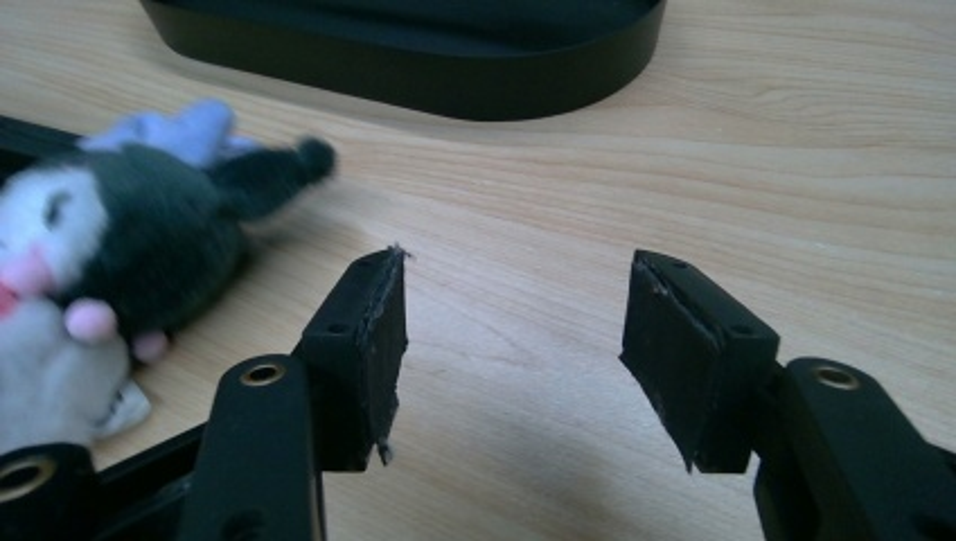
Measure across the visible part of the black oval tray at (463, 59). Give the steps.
Actual span ≈ 22.2 cm
Edge pixels: (201, 59), (648, 59)
Span in pixels = 648 - 201 = 447 px
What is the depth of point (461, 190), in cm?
18.6
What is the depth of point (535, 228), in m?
0.17
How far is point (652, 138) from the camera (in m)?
0.20
